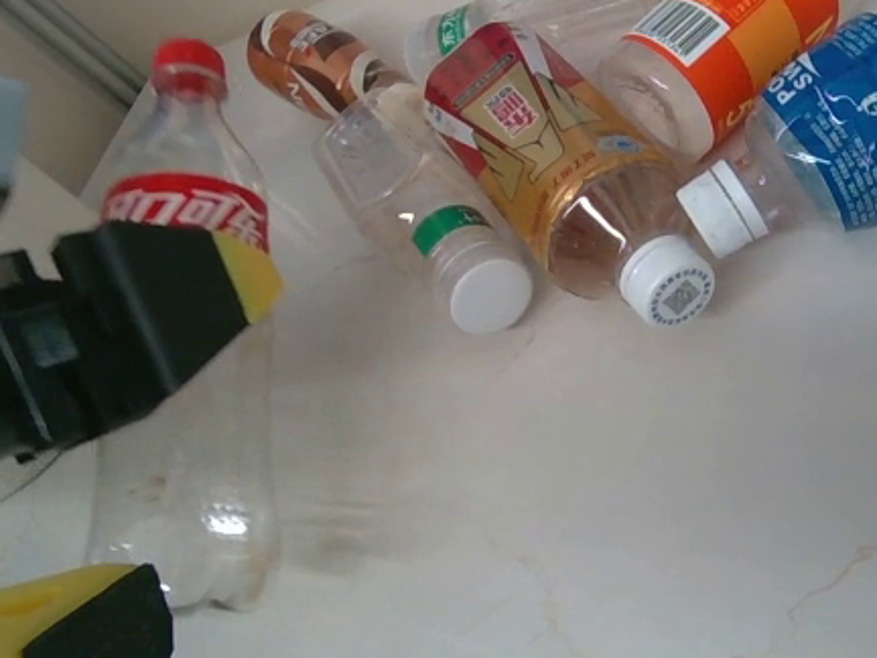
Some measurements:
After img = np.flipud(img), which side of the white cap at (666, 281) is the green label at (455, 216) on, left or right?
left

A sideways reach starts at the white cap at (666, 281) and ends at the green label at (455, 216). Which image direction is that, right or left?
left

